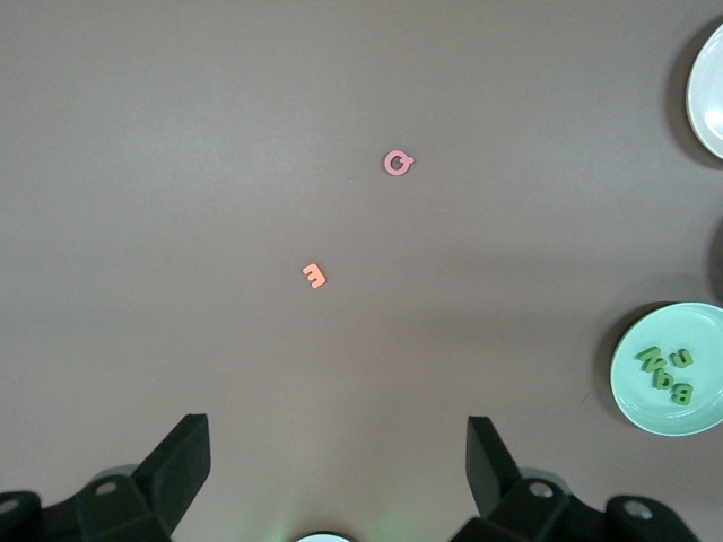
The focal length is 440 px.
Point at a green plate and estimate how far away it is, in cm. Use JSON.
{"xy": [681, 326], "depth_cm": 61.9}
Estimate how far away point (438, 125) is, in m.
0.584
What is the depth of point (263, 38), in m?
0.569
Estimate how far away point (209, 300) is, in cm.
63.5
